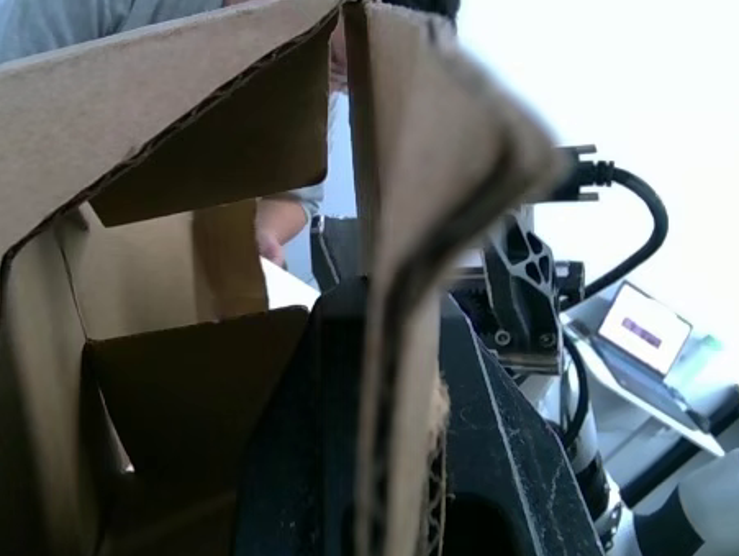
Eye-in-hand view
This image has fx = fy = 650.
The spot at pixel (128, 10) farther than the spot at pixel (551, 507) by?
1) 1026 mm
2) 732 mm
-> 2)
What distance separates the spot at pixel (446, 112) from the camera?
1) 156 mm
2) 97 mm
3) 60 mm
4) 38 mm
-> 3)
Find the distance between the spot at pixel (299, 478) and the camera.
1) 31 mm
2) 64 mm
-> 2)
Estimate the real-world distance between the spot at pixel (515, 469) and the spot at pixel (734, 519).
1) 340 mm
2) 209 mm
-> 1)
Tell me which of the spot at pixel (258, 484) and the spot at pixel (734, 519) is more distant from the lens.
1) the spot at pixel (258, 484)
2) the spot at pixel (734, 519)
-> 2)
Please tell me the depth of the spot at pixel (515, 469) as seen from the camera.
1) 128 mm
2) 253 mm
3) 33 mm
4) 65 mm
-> 4)
